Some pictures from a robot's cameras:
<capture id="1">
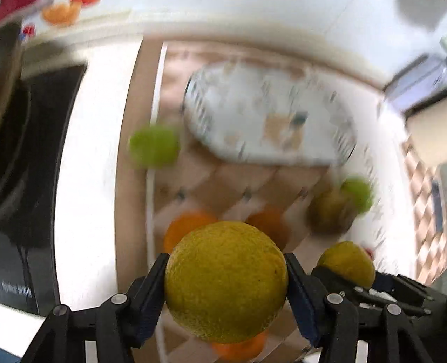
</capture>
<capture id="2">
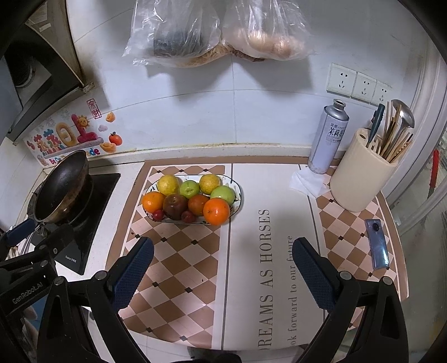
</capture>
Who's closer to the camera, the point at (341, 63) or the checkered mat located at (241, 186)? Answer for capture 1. The checkered mat located at (241, 186), it seems.
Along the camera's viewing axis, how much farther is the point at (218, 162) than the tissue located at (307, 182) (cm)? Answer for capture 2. Around 9.9 centimeters, I think.
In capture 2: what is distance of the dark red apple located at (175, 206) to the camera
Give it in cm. Roughly 41.0 centimeters from the viewpoint.
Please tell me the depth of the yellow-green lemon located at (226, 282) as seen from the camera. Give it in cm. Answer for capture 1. Estimated at 7.5 centimeters.
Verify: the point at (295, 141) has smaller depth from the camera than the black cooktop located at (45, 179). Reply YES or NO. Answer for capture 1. NO
